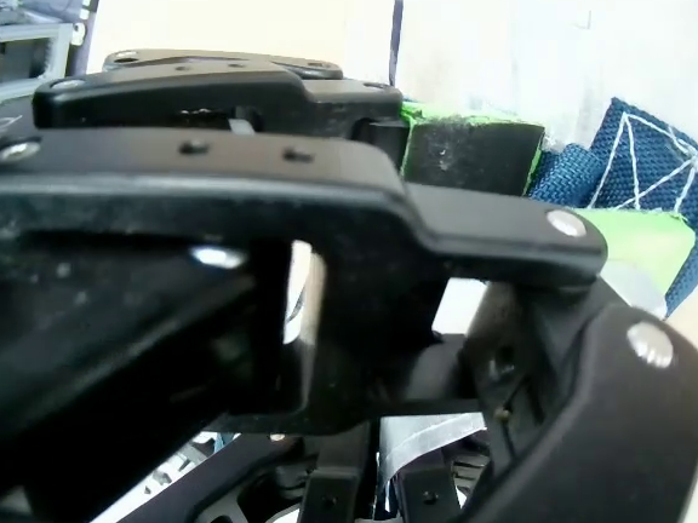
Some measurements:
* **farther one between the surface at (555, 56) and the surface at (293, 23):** the surface at (293, 23)
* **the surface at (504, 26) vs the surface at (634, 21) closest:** the surface at (634, 21)
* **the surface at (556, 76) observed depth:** 26.3 cm
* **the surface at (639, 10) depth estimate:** 21.7 cm
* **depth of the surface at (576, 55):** 25.2 cm
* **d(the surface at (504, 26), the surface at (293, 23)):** 18.7 cm
